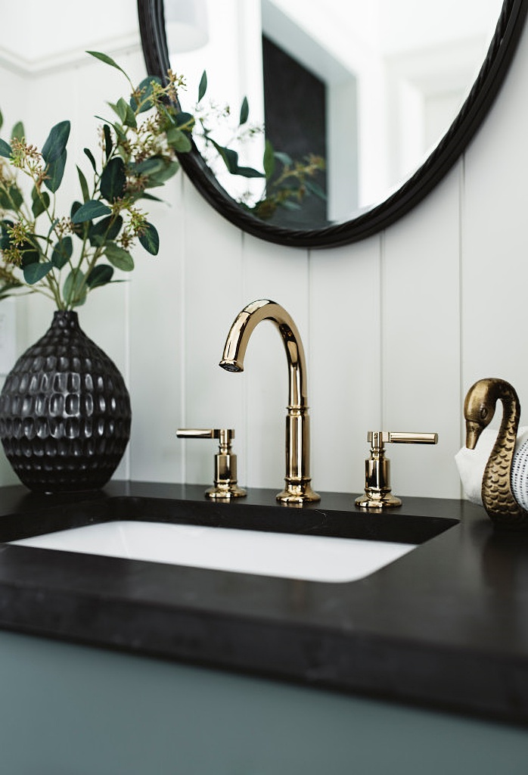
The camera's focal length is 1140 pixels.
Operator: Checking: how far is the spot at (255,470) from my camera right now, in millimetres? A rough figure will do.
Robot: 1301 millimetres
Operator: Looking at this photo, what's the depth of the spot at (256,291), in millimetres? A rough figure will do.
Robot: 1307 millimetres
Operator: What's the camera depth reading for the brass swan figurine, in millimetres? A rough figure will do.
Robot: 1012 millimetres
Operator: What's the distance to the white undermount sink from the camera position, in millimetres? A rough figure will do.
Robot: 1144 millimetres
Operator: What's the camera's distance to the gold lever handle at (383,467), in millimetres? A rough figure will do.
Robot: 1142 millimetres
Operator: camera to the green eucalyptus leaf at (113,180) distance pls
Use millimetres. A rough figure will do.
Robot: 1247 millimetres
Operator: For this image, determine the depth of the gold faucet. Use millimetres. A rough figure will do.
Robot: 1184 millimetres
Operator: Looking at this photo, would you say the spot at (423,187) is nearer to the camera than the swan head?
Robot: No
